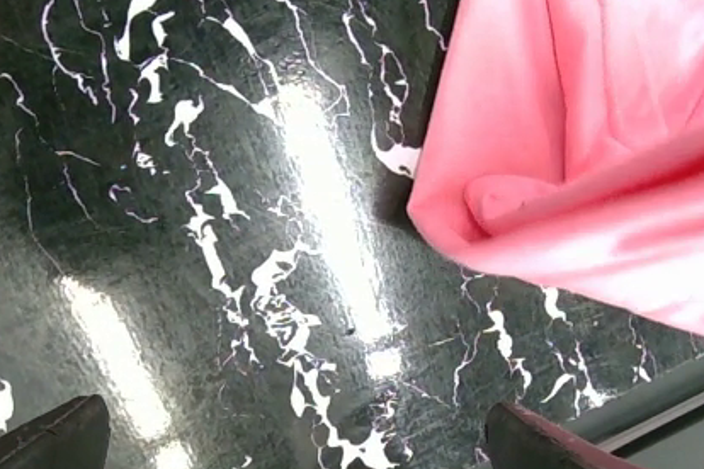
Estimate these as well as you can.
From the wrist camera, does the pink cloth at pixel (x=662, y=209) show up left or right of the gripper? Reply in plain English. Measured against the claw, the pink cloth at pixel (x=662, y=209) lies right.
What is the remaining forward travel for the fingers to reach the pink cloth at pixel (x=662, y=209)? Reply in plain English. Ignoring sideways offset, the pink cloth at pixel (x=662, y=209) is ahead of the fingertips along the tool axis by 13.4 centimeters.
